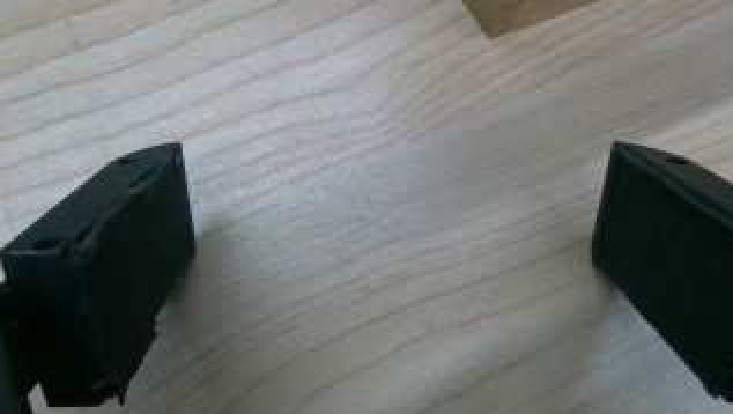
**Which is further off, the spot at pixel <479, 174> or the spot at pixel <674, 186>?**
the spot at pixel <479, 174>

**Which is further off, the spot at pixel <378, 31> or the spot at pixel <590, 329>?**
the spot at pixel <378, 31>

**The spot at pixel <491, 318> closer than 5 centimeters to the lens? Reply YES or NO.**
NO

**How far away does the spot at pixel <153, 116> sit from the point where this was shot?**
11.3 centimeters

**In this picture, how far from the camera is the spot at pixel <348, 220>?**
10.5 centimeters

